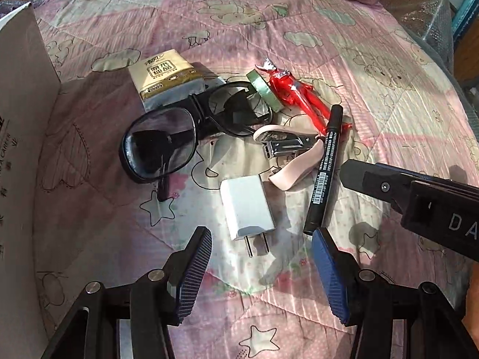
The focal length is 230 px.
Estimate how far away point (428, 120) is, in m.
0.314
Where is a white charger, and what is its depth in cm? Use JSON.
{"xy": [247, 215], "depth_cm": 15.6}
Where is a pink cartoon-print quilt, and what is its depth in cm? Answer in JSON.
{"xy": [262, 334], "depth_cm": 13.5}
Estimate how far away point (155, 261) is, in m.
0.140
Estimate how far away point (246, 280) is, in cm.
15.0
